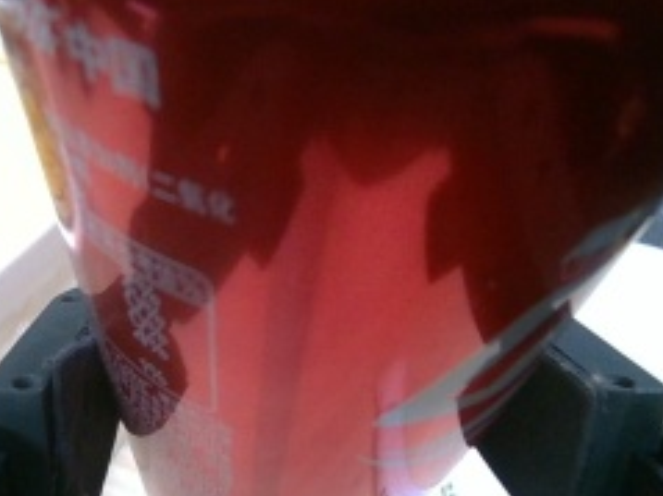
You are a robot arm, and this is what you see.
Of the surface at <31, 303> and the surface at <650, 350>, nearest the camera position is the surface at <31, 303>.
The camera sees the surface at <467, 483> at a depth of twenty-eight centimetres.
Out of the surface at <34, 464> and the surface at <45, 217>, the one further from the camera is the surface at <45, 217>.
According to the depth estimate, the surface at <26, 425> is six centimetres from the camera.
